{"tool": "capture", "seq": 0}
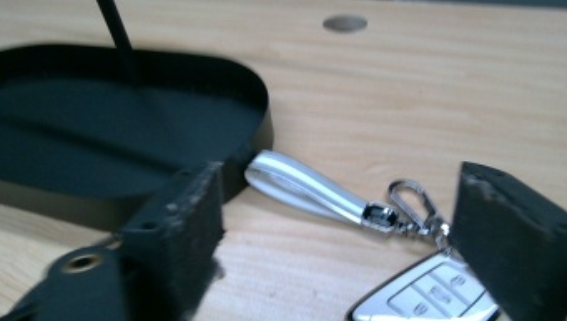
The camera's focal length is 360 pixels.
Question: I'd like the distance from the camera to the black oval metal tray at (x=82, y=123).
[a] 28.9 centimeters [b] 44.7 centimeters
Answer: a

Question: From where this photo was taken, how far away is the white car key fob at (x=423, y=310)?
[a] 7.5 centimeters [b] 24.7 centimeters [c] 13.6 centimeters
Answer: c

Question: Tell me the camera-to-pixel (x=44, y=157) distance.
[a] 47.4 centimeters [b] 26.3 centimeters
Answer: b

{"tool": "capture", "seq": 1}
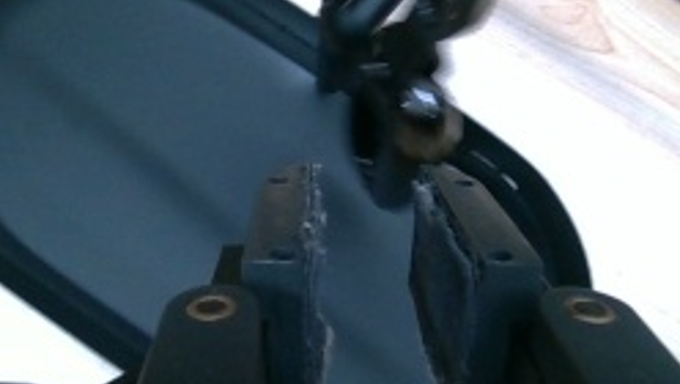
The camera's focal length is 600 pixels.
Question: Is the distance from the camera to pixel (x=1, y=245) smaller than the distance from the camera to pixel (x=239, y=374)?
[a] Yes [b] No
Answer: b

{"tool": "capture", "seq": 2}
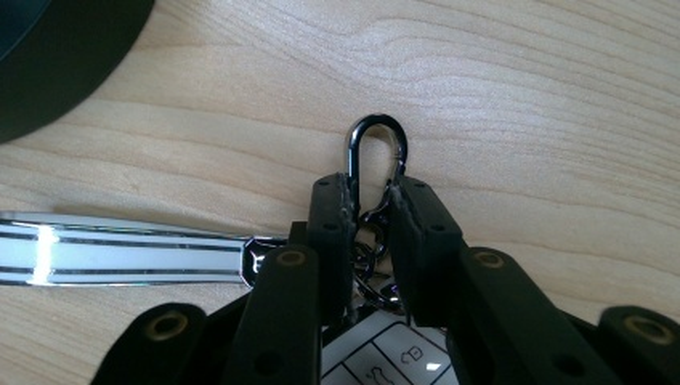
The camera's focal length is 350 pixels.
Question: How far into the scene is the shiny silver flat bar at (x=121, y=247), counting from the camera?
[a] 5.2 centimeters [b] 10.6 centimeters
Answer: b

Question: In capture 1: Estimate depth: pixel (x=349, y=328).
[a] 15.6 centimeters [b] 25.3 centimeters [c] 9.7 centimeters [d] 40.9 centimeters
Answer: b

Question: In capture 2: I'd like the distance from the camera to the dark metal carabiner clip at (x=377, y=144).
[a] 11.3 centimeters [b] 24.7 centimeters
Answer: a

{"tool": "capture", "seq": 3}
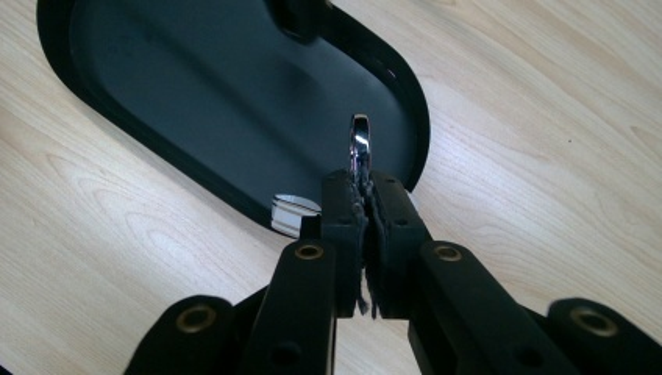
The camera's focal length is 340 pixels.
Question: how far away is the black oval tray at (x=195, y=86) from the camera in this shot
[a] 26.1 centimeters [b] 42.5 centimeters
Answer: a

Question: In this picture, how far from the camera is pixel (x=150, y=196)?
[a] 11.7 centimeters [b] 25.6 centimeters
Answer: b

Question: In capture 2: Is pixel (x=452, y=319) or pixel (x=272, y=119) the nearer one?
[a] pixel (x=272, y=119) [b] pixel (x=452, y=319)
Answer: b

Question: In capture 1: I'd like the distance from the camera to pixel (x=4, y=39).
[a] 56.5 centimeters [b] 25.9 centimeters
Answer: b

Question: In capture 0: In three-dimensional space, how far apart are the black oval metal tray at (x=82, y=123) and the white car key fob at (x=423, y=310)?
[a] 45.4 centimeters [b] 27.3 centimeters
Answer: b

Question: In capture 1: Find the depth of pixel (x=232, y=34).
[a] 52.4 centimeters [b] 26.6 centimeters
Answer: b

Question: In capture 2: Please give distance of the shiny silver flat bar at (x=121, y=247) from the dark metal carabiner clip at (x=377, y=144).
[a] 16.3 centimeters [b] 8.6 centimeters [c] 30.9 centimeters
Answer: b

